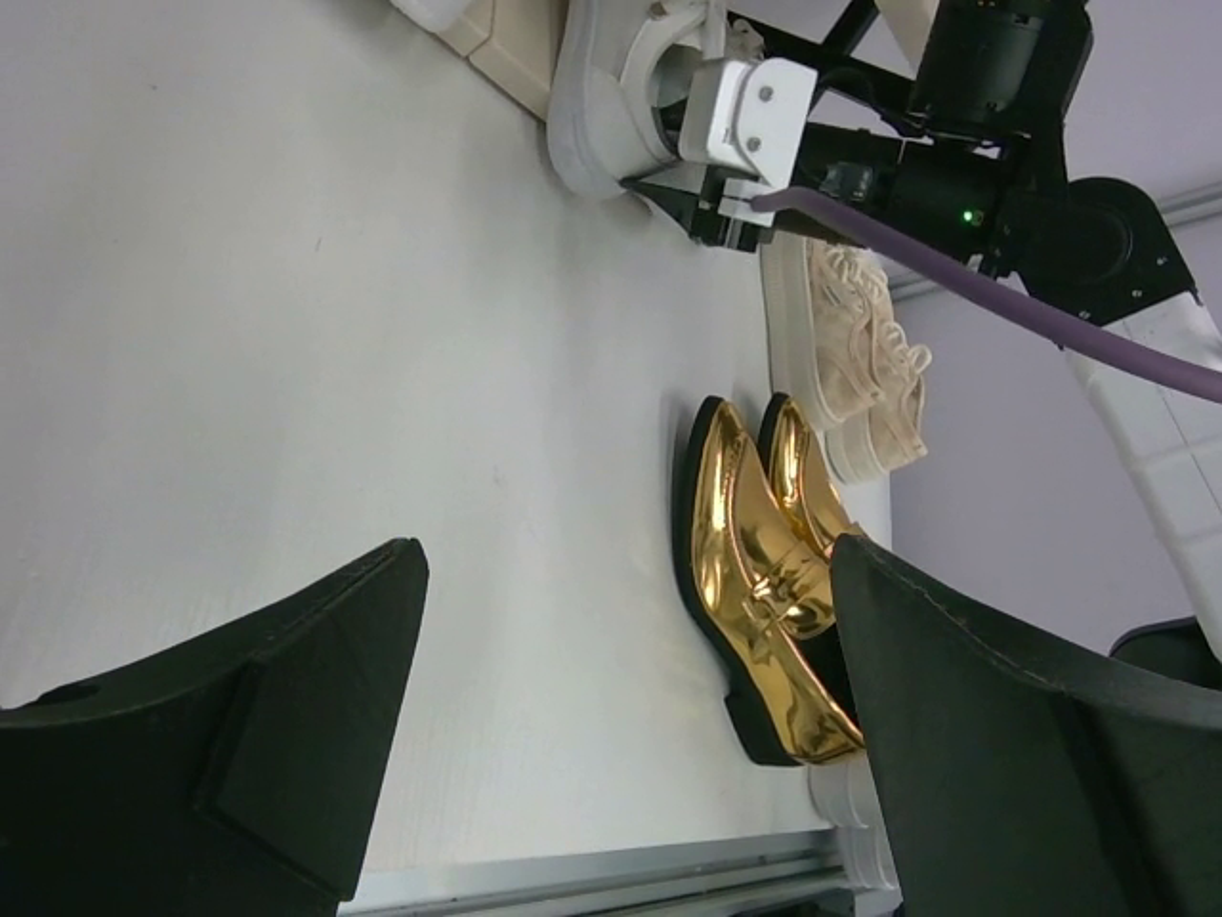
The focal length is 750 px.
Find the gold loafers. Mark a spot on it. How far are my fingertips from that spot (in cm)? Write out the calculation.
Where the fingertips would meet: at (625, 556), depth ≈ 14.9 cm
Gold loafers: at (764, 572), depth ≈ 53.4 cm
Ahead = object depth - fingertip depth = 53.4 - 14.9 = 38.5 cm
Right of the fingertips ≈ 10.2 cm
Down from the fingertips ≈ 6.1 cm
Total distance = √(ahead² + right² + down²) = √(38.5² + 10.2² + 6.1²) = 40.3 cm
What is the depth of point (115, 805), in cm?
6.2
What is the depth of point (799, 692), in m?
0.531
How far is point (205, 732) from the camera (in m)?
0.074
